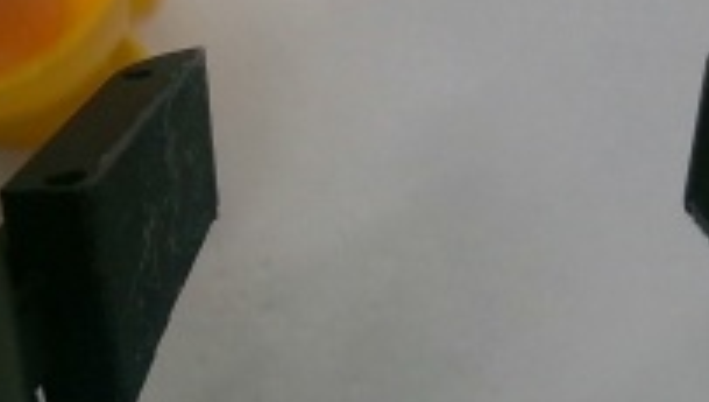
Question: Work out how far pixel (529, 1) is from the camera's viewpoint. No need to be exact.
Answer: About 8 inches.

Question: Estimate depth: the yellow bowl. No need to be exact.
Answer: About 5 inches.

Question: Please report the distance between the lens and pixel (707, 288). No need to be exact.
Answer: About 7 inches.

